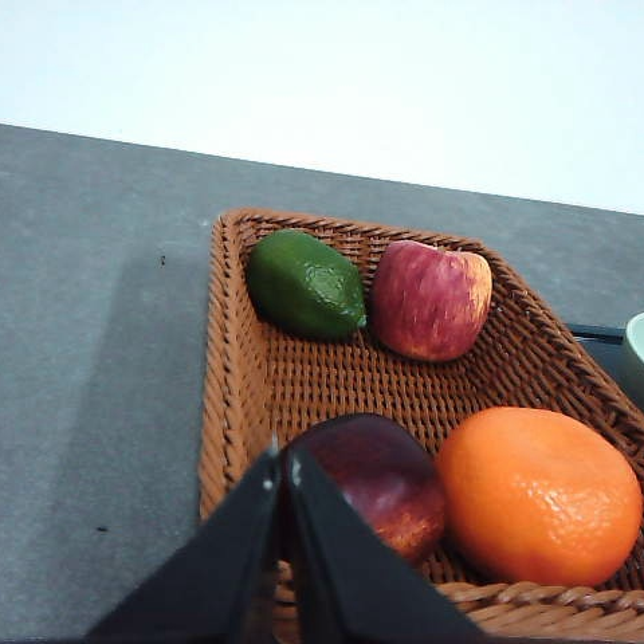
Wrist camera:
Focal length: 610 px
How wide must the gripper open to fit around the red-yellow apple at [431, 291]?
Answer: 6.6 cm
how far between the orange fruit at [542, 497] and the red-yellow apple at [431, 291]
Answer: 14.8 cm
